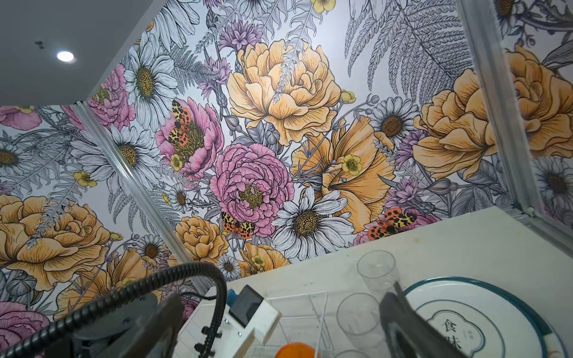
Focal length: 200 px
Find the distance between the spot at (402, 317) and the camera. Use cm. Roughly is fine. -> 8 cm.
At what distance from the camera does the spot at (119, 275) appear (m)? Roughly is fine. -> 0.75 m.
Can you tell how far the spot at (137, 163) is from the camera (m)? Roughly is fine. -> 0.88 m.
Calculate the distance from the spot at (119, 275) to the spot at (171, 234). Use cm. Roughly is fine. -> 24 cm.
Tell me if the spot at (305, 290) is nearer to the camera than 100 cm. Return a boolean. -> True
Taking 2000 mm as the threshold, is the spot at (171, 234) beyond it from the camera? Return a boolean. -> False
